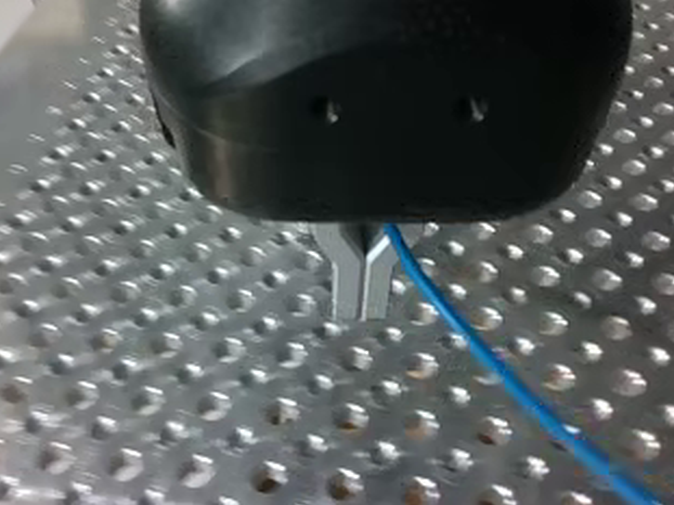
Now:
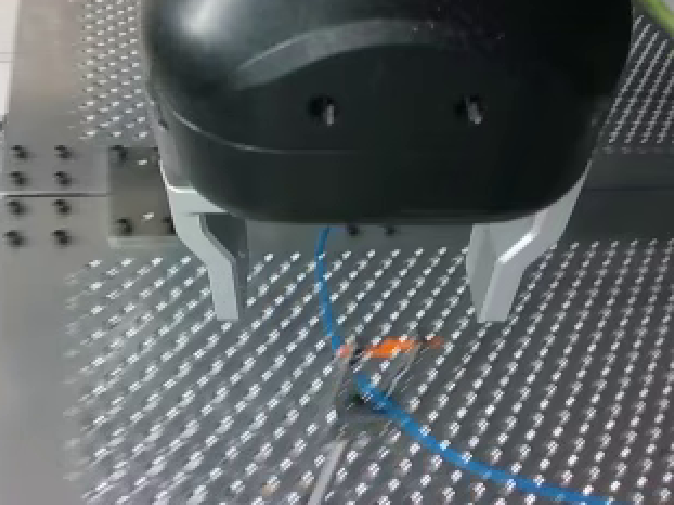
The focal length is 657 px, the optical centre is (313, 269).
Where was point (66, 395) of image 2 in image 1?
[72, 69]
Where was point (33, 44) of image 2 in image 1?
out of view
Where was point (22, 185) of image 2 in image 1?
out of view
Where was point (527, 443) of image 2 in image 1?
out of view
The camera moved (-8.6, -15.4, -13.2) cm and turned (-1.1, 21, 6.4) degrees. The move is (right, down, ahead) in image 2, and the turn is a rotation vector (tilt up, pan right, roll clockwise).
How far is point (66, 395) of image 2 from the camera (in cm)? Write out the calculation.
Match in image 1: (72, 69)
Lens distortion: small
Without the rotation = (72, 69) rotated by (1.1, -21, -6.4) degrees = (-294, 53)
Disparity in x = -294 - 66 = -360 px
Pixels from centre = -294 - 313 = -607 px
Depth = (focal length * move right - pixels from centre * move ahead) / disparity = (657 * (-8.6) - (-607) * (-13.2)) / (-360) = (-5650.2 - 8012.4) / (-360) = -13662.6 / (-360) = 38.0 cm
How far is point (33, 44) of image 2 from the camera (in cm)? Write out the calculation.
Match in image 1: out of view, so can't triangulate
Depth by eye ≈ 59.7 cm
